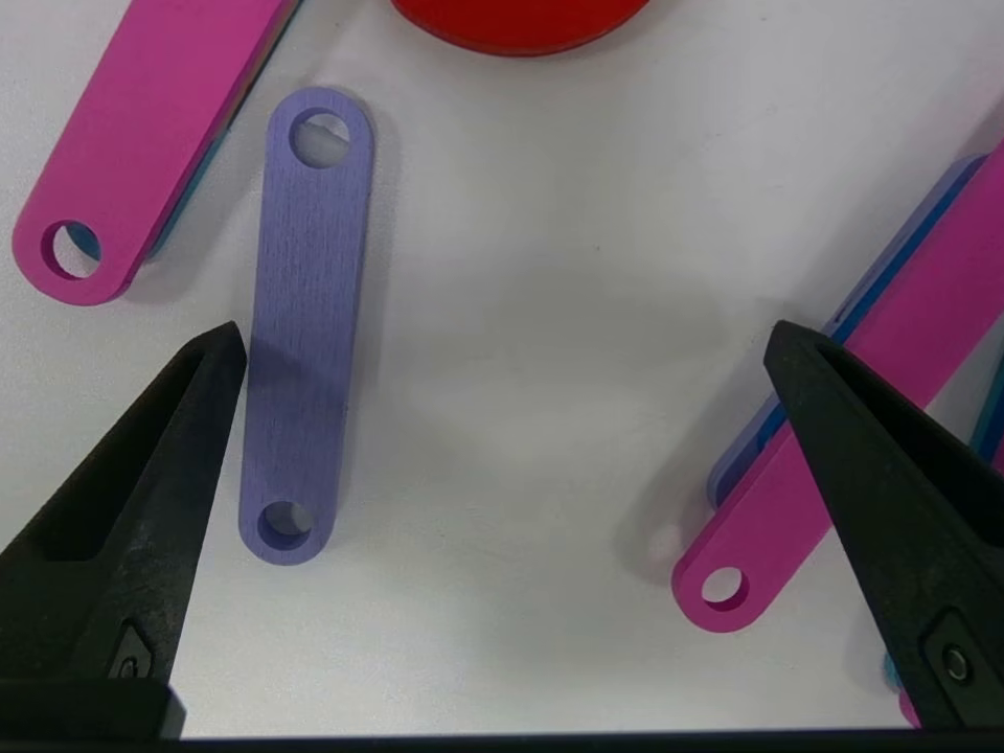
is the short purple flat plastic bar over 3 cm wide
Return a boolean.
False
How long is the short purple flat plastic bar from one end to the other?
I'd put the short purple flat plastic bar at 8.8 cm.
